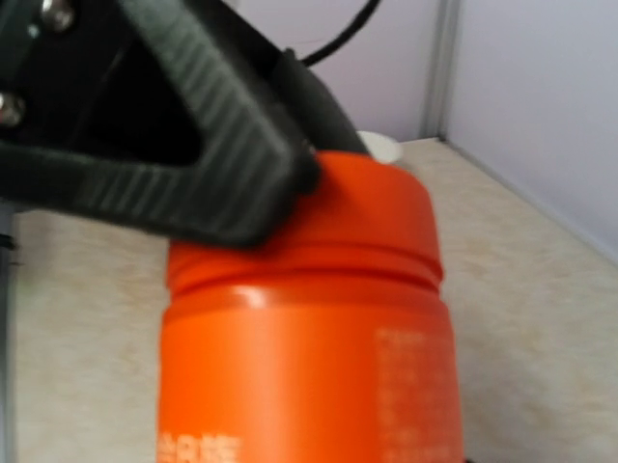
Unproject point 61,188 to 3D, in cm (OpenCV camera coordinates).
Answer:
(-4.1, -0.7, 7.8)

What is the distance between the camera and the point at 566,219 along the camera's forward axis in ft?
2.27

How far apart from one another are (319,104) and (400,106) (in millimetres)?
790

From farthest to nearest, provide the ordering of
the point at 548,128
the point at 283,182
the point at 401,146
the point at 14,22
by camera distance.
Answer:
the point at 401,146
the point at 548,128
the point at 14,22
the point at 283,182

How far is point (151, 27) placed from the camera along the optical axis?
74 millimetres

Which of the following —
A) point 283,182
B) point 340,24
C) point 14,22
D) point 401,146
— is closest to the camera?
point 283,182

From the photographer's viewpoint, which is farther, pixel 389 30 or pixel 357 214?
pixel 389 30

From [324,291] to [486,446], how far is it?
15.10 inches

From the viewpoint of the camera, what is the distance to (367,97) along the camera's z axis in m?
0.84

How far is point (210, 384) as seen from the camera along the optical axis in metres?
0.06

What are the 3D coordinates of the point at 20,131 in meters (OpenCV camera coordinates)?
(-0.056, -0.020, 0.088)

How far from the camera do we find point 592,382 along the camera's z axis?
42.7cm

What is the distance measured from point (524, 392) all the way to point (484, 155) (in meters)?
0.52

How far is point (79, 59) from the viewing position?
0.09 metres

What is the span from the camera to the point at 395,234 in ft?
0.23

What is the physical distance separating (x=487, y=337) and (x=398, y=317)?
0.46m

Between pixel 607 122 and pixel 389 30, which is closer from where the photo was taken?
pixel 607 122

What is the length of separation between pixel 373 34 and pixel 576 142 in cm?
36.6

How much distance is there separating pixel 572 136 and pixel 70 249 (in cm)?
69.6

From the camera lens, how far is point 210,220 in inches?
2.59

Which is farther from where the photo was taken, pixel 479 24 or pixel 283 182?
pixel 479 24

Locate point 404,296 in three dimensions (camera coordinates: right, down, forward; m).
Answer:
(0.014, 0.009, 0.068)

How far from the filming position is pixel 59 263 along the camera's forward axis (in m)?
0.55
